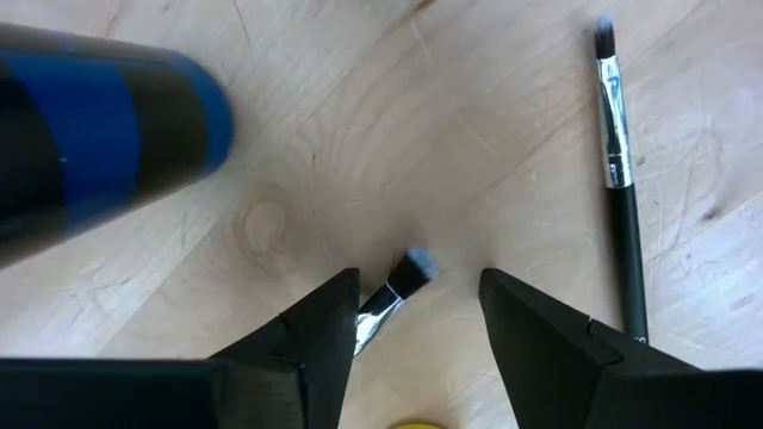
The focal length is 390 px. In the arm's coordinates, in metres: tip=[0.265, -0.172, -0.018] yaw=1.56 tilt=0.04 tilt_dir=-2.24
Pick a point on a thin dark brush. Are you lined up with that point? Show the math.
Thin dark brush: at (403, 277)
Spot straight below the gripper: (420, 285)
Offset right in the image ≈ -0.005 m
Offset up in the image ≈ 0.005 m
Image right, in the arm's axes = (cos(yaw), sin(yaw)) = (cos(1.56), sin(1.56)) = (0.011, 1.000)
Image up, in the arm's axes = (-sin(yaw), cos(yaw)) = (-1.000, 0.011)
Move = offset right · image right + offset up · image up = -0.005 · (0.011, 1.000) + 0.005 · (-1.000, 0.011) = (-0.005, -0.005) m
Target = tip + move = (0.265, -0.172) + (-0.005, -0.005) = (0.260, -0.177) m
Distance to move = √((-0.005)² + (-0.005)²) = 0.007 m
Lined up (within 0.02 m)? 0.007 < 0.02, so yes
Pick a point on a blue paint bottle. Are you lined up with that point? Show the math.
Blue paint bottle: at (101, 125)
Spot straight below the gripper: (420, 285)
Offset right in the image ≈ -0.049 m
Offset up in the image ≈ 0.048 m
Image right, in the arm's axes = (cos(yaw), sin(yaw)) = (cos(1.56), sin(1.56)) = (0.011, 1.000)
Image up, in the arm's axes = (-sin(yaw), cos(yaw)) = (-1.000, 0.011)
Move = offset right · image right + offset up · image up = -0.049 · (0.011, 1.000) + 0.048 · (-1.000, 0.011) = (-0.049, -0.048) m
Target = tip + move = (0.265, -0.172) + (-0.049, -0.048) = (0.216, -0.220) m
Distance to move = √((-0.049)² + (-0.048)²) = 0.069 m
Lined up (within 0.02 m)? 0.069 ≥ 0.02, so no
